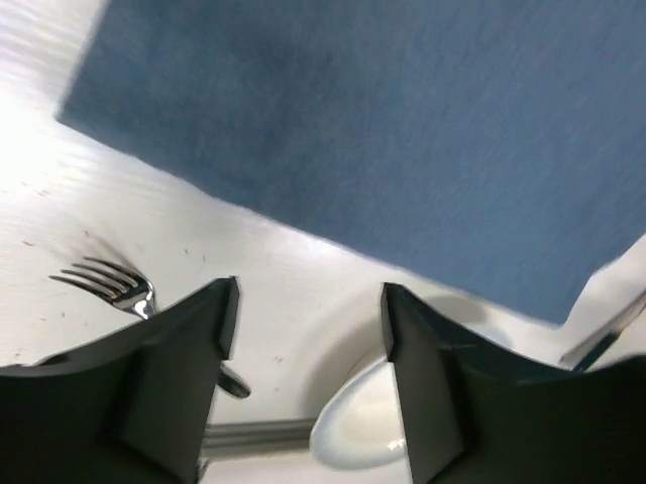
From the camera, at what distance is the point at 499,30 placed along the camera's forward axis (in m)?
0.217

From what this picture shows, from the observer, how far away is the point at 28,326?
8.76 inches

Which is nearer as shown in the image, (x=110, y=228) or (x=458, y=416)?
(x=458, y=416)

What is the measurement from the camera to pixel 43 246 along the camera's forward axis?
199mm

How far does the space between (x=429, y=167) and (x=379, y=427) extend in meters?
0.291

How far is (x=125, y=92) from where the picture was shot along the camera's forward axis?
0.563ft

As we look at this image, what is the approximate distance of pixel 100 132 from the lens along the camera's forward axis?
17.8 cm

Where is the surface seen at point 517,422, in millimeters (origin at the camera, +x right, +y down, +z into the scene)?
(26, 24, 52)

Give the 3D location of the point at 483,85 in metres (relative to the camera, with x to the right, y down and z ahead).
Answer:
(0.096, -0.096, 0.235)

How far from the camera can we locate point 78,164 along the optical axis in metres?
0.183

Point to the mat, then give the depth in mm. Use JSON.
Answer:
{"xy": [404, 132], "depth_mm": 234}

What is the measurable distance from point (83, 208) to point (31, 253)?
37 mm

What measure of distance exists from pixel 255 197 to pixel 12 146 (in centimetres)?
11.1

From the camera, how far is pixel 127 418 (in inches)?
2.97

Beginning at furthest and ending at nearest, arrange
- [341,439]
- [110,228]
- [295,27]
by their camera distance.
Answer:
1. [341,439]
2. [110,228]
3. [295,27]

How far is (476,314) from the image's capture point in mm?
387

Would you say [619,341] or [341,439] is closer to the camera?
[341,439]

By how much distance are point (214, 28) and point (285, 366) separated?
9.85 inches
